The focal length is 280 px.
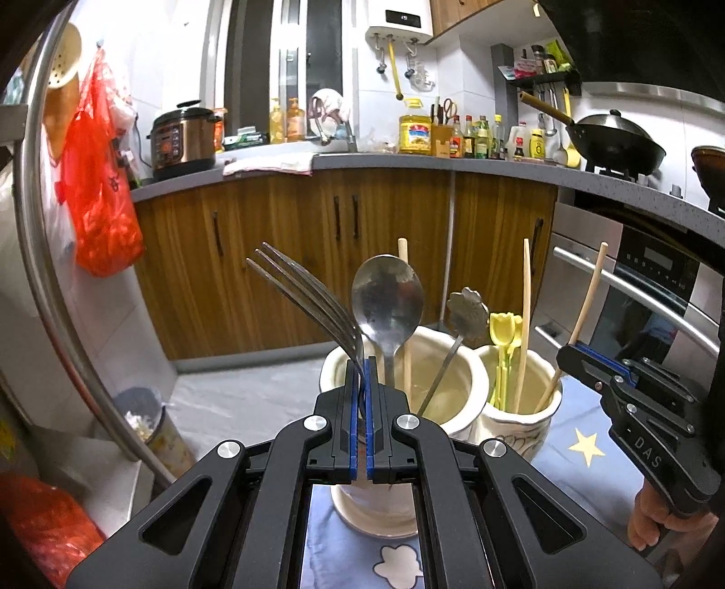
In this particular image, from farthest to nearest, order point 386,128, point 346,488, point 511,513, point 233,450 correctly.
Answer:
point 386,128, point 346,488, point 233,450, point 511,513

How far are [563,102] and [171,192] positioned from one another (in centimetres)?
155.9

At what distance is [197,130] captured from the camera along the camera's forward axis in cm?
75.0

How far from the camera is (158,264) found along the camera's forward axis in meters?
0.785

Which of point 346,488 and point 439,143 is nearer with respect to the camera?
point 346,488

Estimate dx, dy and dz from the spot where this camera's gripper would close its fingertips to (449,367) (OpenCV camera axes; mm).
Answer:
(49, 4, 20)

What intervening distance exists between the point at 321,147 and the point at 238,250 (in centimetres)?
72.3

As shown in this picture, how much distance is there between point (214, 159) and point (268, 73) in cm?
74.3

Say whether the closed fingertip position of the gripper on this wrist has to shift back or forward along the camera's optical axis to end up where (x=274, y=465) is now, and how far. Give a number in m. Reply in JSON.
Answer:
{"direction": "back", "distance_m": 0.071}

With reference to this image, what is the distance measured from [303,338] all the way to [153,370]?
0.633 m

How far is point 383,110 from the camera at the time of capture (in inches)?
48.24

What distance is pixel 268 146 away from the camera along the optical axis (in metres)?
1.192

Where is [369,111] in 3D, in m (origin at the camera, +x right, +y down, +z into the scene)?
(0.031, -0.986, 1.223)

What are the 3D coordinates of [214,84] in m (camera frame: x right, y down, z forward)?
(-0.832, -1.202, 1.037)

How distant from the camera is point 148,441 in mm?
425

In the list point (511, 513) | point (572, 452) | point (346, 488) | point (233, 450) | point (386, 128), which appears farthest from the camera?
point (386, 128)

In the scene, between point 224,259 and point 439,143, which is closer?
point 224,259

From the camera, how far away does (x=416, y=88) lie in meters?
1.197

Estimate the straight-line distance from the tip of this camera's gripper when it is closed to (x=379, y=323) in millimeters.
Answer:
28

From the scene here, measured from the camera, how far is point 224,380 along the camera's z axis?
3.324 ft

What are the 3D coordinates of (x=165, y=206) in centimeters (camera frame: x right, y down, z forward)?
(-65.5, -30.6, 71.3)

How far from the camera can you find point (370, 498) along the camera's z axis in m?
0.128

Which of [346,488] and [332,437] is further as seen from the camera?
[346,488]

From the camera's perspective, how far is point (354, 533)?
166 millimetres

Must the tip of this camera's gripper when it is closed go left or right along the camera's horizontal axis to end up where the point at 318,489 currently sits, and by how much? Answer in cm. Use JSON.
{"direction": "left", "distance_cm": 3.9}

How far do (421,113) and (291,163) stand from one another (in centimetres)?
85.2

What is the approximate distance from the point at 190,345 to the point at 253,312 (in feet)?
1.065
